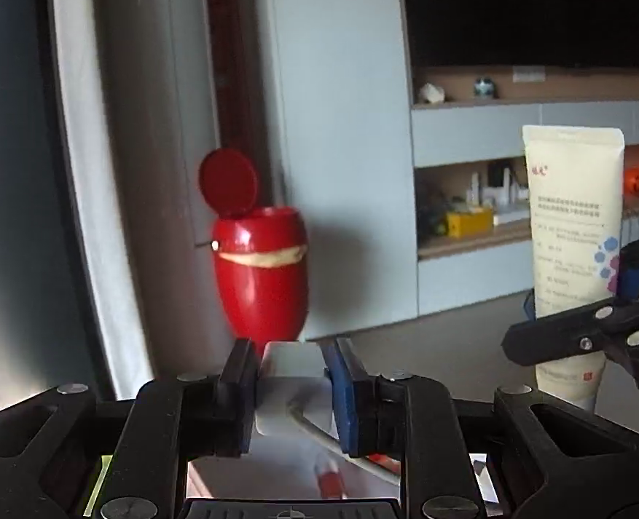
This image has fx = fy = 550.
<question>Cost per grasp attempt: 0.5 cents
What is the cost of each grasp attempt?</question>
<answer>0.5 cents</answer>
<question>From this vantage point, how far off is pixel (469,438) (metres)? Leave out the unit.</question>
<answer>0.10</answer>
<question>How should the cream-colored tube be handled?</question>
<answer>Hold it gently around the body without squeezing, so its contents aren't forced out.</answer>
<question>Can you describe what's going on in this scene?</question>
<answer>A black gripper is holding a white block with a cable in a living space. Behind it are a red bin with its lid raised and pale cabinets with open shelves holding assorted items. A cream-colored tube with printed text is held up by another black gripper-like part on the right.</answer>
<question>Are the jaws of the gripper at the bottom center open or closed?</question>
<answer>Closed around an object</answer>
<question>So how far away from us is pixel (344,192) in this picture (metres)? Leave out the unit.</question>
<answer>1.83</answer>
